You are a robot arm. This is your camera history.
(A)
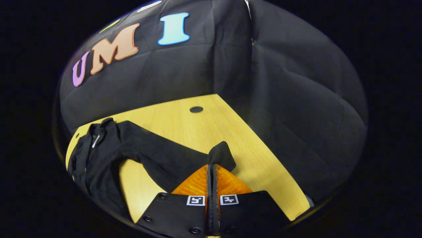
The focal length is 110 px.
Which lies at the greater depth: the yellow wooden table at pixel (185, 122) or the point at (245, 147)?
The yellow wooden table at pixel (185, 122).
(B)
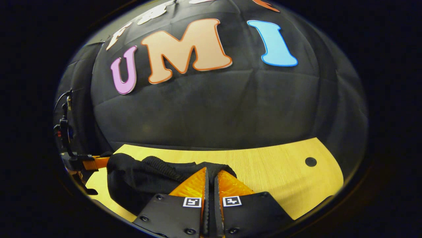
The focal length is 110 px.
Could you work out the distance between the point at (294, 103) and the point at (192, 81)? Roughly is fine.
42 cm.
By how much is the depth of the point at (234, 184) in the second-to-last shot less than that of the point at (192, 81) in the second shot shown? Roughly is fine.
27 cm.
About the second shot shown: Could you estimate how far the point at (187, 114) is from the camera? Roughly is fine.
43 cm.
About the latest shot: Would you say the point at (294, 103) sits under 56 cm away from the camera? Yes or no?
Yes.
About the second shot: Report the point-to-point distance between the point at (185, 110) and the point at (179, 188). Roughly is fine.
37 cm.
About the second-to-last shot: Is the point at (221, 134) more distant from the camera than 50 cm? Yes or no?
No.
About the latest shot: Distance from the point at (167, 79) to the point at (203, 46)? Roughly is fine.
20 cm.
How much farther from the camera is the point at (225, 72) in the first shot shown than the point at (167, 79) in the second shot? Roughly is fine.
17 cm.
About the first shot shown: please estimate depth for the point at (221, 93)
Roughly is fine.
62 cm.
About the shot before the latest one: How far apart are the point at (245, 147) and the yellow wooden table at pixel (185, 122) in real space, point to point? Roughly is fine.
20 cm.
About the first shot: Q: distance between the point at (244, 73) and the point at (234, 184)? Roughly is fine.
70 cm.
